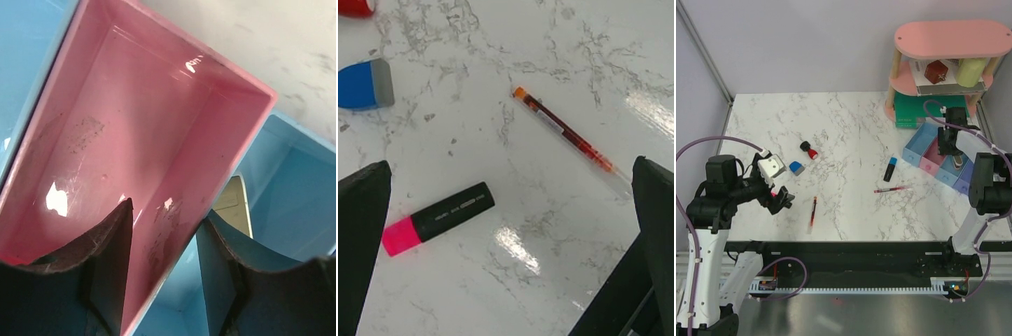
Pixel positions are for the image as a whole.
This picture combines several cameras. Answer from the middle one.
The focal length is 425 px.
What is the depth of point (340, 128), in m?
0.412
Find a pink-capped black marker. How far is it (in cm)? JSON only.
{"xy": [436, 218], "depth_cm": 37.3}
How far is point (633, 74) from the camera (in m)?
0.391
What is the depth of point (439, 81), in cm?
40.9
